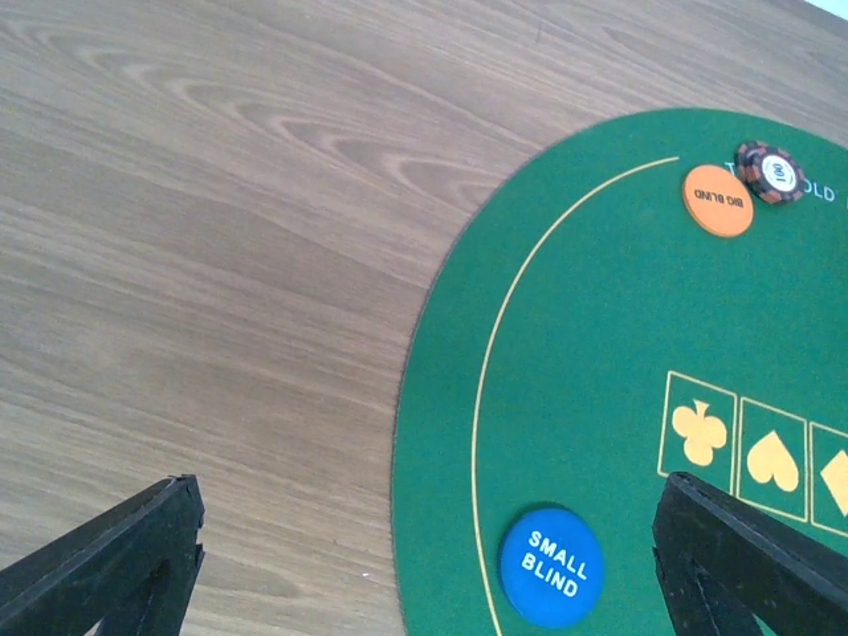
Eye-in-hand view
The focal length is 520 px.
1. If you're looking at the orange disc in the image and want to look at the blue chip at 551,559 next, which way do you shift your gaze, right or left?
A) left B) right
A
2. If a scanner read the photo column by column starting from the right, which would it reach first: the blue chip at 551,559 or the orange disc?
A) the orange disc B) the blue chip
A
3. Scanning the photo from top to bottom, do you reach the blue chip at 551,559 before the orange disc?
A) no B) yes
A
